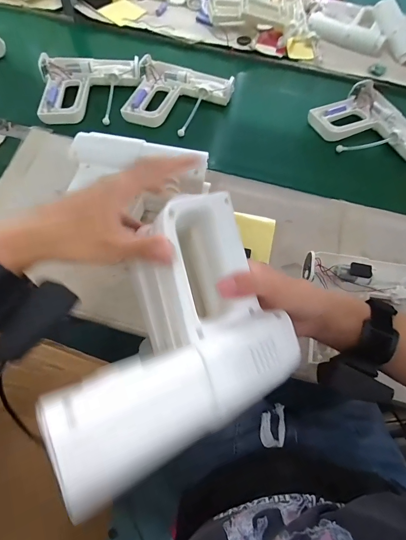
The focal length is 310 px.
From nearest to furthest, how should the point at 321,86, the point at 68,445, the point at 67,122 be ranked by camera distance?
the point at 68,445 < the point at 67,122 < the point at 321,86

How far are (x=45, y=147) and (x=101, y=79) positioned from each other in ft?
0.736

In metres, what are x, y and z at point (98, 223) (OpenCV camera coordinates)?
(-0.080, -0.036, 0.240)

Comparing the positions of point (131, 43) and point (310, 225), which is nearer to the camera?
point (310, 225)

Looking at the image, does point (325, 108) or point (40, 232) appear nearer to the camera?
point (40, 232)

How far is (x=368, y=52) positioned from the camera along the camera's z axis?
2.689 ft

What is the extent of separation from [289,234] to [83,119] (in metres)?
0.503

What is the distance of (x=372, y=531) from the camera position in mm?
345

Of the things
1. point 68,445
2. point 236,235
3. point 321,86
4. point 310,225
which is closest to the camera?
point 68,445

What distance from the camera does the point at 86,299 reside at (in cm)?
48.7

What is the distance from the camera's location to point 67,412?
7.05 inches

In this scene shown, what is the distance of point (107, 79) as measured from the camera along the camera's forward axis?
700 millimetres

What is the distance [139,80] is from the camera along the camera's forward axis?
0.713 metres

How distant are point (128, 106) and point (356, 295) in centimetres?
59.4

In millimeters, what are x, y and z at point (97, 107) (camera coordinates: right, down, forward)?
(-231, -357, 684)

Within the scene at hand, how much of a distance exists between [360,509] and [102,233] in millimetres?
442

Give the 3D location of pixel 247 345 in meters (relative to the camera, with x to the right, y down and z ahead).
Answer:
(0.036, 0.061, 0.253)

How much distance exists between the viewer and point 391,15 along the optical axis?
81.9 centimetres

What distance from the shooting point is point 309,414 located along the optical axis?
59.8 cm

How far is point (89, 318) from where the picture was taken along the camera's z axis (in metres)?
0.492

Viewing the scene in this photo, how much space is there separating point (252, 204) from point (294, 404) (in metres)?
0.405

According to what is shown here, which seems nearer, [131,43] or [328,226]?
[328,226]

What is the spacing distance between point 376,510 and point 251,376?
0.977ft
